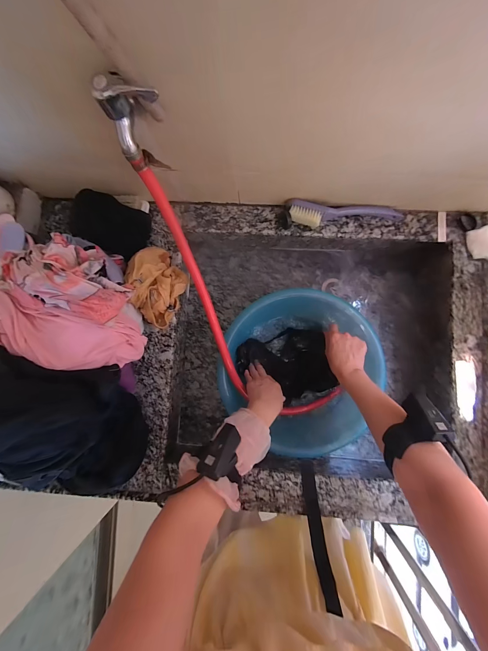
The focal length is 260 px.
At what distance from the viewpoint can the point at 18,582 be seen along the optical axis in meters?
0.654

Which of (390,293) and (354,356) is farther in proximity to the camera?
(390,293)

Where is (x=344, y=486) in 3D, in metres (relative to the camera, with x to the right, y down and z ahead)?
(0.188, 0.302, 0.487)

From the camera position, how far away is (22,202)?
0.504 meters

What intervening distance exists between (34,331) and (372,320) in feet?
2.264

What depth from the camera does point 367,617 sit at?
1.208 ft

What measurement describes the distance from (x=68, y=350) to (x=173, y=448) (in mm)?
414

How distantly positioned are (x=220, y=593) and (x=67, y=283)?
509mm

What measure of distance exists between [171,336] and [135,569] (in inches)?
13.62

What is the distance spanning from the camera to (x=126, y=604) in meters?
0.231

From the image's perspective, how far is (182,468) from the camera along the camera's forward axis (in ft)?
1.223

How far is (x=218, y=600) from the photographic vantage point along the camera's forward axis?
390 mm

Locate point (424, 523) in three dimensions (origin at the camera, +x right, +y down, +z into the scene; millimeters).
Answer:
(216, 237, 309)

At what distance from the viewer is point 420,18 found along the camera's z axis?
0.369m

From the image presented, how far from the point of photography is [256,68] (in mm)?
432

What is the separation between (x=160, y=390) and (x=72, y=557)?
110.1 cm

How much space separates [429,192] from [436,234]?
8.0 centimetres

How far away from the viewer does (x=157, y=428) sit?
19.98 inches

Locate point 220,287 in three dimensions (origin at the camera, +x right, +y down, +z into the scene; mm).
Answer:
(-63, -103, 695)

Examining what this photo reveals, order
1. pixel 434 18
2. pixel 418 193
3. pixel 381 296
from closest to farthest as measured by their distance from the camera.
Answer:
pixel 434 18, pixel 418 193, pixel 381 296

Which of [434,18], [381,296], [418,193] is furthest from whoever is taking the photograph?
[381,296]

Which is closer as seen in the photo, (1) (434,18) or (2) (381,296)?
(1) (434,18)

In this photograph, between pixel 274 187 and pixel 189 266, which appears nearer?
pixel 189 266
